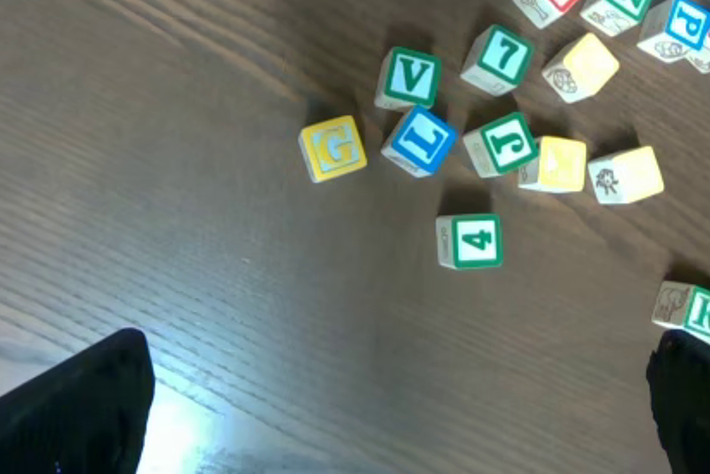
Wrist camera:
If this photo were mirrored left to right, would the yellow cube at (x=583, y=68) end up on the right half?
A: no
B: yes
A
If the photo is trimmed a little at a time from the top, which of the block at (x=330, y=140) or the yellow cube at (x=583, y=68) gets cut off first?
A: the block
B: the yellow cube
B
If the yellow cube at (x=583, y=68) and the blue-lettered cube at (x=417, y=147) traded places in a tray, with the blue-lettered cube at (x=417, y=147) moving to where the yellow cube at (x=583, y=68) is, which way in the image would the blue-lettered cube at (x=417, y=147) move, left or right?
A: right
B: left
A
